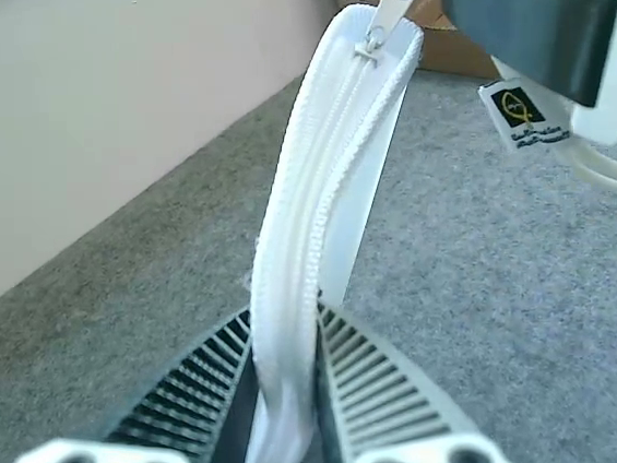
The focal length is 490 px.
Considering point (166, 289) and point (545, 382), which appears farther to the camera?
point (166, 289)

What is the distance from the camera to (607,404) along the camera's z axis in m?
0.26

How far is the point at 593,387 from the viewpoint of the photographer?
264mm

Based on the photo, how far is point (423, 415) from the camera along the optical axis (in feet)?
0.29

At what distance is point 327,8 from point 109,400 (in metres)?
0.49

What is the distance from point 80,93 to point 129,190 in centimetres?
10.7

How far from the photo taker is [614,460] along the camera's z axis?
0.24 m

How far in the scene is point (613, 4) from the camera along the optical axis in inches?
3.50

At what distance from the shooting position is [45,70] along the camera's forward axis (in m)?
0.41

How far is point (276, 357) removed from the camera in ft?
0.37

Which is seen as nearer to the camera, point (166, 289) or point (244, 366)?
point (244, 366)

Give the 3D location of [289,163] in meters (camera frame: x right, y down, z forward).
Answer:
(-0.005, -0.017, 0.123)

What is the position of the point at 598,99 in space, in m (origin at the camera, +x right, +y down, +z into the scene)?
(0.057, -0.026, 0.100)

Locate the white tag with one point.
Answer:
(522, 118)

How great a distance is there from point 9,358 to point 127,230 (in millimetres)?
145

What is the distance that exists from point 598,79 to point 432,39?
1.570 feet

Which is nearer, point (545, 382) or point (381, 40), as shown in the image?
point (381, 40)

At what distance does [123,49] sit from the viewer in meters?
0.45
